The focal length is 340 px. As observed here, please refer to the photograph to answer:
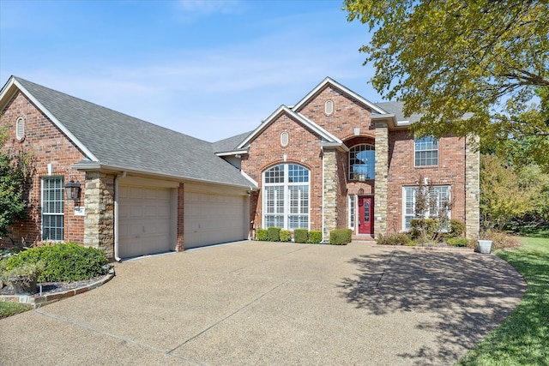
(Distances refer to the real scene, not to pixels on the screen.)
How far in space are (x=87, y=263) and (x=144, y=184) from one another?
4044mm

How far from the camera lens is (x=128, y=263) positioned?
1045 cm

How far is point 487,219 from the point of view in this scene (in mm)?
19594

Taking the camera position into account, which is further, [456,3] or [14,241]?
[14,241]

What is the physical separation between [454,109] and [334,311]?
5214 millimetres

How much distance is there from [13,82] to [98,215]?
598cm

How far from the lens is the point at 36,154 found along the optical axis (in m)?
11.5

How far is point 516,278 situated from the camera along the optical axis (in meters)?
8.98

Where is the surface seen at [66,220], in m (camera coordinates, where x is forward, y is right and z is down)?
(10.72, -6.46, 1.17)

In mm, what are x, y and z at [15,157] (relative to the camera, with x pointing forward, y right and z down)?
(11938, -8950, -891)

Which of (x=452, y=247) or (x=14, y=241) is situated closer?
(x=14, y=241)

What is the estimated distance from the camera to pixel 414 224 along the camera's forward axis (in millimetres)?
16844

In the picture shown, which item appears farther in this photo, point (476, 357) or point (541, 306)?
point (541, 306)

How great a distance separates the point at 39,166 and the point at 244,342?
10307mm

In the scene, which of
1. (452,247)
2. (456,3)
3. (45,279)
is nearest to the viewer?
(456,3)

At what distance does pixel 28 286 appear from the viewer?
6.71 m

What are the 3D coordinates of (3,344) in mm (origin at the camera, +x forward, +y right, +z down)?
(4672, -3666, 2184)

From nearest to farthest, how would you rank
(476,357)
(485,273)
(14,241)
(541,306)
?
(476,357), (541,306), (485,273), (14,241)

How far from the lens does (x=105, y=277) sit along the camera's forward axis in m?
8.30

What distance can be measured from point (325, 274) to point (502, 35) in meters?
6.65

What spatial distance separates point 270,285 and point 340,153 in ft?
37.6

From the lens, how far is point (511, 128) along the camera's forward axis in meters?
8.38

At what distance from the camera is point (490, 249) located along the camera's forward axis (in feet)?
44.3
